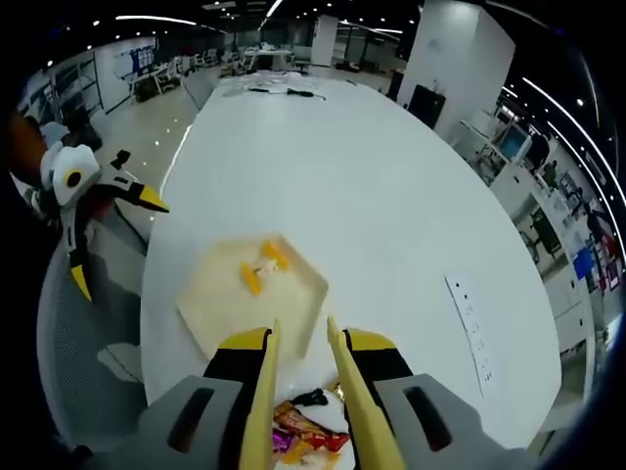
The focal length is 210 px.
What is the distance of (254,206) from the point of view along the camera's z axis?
0.402m

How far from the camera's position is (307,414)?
206 mm

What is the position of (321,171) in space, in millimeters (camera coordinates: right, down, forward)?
(31, -167, 494)

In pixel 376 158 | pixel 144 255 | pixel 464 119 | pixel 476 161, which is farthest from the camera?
pixel 476 161

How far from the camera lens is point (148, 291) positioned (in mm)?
269

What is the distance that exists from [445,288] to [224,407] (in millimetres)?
432

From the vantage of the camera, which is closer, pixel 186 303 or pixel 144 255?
pixel 186 303

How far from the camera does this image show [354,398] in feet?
0.176

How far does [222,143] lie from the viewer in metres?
0.531

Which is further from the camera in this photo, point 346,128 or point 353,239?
point 346,128

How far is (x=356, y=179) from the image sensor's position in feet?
1.621

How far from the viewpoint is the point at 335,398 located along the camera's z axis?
224mm

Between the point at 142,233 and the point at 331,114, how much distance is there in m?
0.795

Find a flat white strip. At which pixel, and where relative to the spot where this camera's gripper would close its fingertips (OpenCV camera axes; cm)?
(471, 328), offset (32.3, 12.8, 16.9)

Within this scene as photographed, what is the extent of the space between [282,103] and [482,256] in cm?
95.2

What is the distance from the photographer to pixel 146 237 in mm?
320

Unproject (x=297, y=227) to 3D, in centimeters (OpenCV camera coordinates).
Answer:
(-2.1, -2.2, 38.5)

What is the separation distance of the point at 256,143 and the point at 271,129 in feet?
0.341
